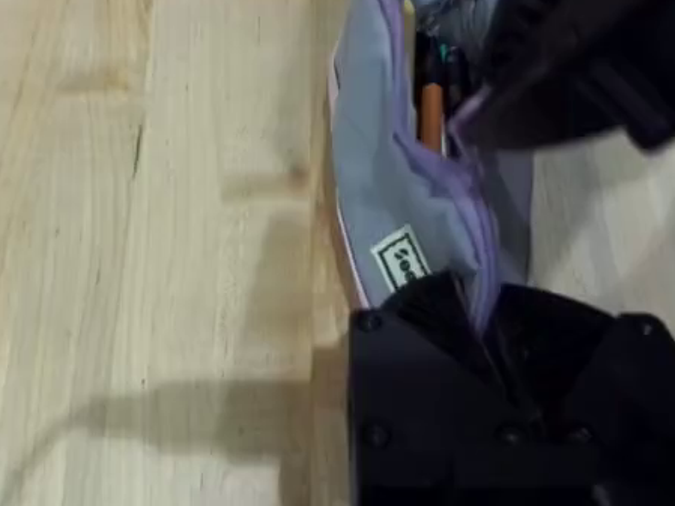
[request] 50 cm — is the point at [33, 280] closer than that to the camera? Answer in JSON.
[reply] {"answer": true}
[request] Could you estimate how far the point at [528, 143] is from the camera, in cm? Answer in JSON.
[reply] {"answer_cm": 14.4}
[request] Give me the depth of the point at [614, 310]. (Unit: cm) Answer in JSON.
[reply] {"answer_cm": 28.0}
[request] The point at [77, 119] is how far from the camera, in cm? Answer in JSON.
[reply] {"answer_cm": 29.3}
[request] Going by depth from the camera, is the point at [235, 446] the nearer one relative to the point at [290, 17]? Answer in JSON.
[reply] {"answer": true}
